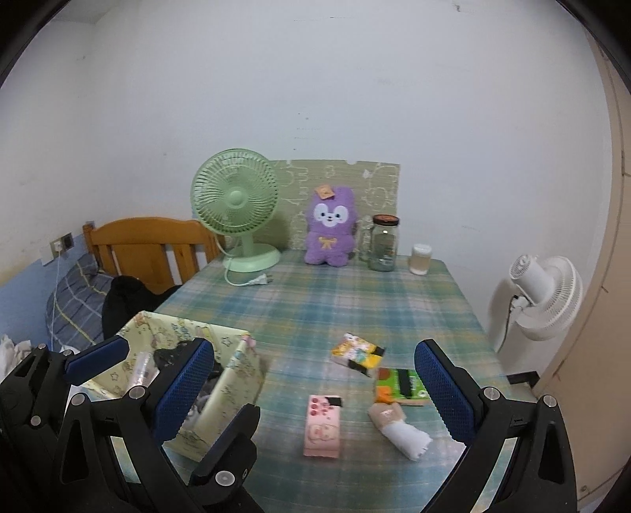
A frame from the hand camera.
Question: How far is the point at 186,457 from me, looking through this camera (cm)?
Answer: Looks like 19.7 cm.

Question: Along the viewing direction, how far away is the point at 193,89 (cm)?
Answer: I'd estimate 57.0 cm.

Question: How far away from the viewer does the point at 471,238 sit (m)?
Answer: About 0.658 m from the camera.

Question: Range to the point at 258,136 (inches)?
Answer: It's roughly 24.9 in from the lens.

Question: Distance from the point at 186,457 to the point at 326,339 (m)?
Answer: Straight line: 0.293 m.

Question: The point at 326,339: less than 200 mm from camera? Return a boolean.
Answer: False

